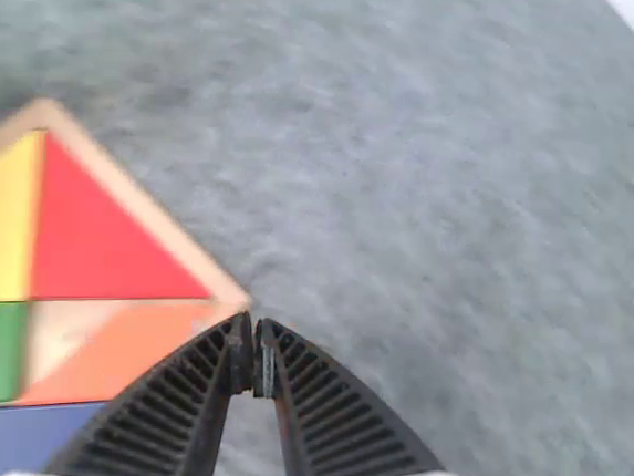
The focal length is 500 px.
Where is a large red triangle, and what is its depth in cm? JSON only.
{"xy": [94, 254], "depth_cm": 19.7}
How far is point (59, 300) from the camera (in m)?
0.193
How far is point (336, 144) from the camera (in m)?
0.246
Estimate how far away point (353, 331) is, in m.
0.225
